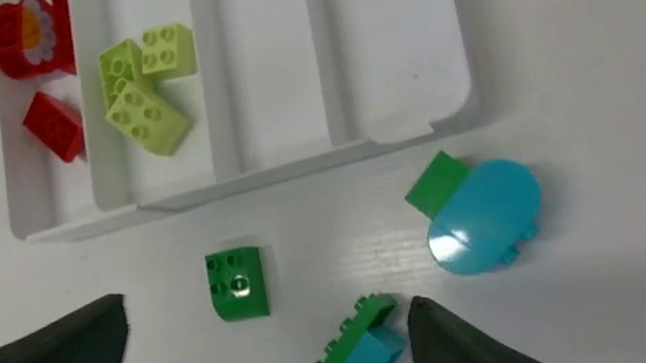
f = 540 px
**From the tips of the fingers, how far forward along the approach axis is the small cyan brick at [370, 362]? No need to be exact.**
2 inches

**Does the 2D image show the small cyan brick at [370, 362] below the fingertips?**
yes

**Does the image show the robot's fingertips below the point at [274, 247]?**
yes

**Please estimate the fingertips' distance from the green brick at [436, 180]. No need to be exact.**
6 inches

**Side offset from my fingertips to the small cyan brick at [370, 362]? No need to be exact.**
2 inches right

